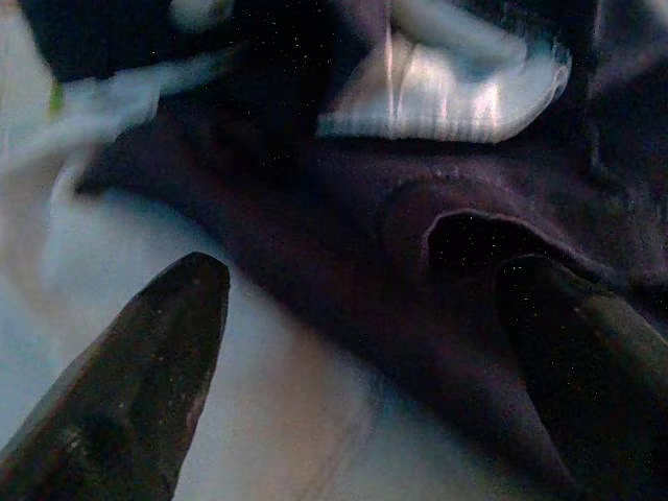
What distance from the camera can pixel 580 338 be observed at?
7.0 centimetres

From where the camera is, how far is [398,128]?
107 millimetres

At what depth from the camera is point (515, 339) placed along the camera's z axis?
0.09 metres

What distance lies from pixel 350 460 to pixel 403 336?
0.03 metres

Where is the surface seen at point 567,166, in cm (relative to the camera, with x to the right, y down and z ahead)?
(6.9, -2.3, 12.5)

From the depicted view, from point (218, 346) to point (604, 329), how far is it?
71mm

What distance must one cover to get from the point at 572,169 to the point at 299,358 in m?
0.10

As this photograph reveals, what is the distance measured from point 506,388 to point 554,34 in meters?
0.10

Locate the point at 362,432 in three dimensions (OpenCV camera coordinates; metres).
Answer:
(0.007, 0.046, 0.103)

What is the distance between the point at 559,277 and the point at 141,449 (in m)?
0.08

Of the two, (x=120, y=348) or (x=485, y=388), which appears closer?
(x=120, y=348)

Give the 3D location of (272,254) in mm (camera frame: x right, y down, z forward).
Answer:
(-14, 2, 100)

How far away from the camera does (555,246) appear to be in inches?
4.01

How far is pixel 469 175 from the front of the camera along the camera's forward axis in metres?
0.11

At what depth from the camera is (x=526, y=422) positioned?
8.8 cm

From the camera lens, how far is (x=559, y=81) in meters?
0.12

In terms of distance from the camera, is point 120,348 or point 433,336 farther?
point 433,336

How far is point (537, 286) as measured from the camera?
0.270ft

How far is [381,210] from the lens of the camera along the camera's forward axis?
98mm

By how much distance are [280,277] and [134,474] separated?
0.161 feet

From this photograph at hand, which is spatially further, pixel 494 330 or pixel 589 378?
pixel 494 330
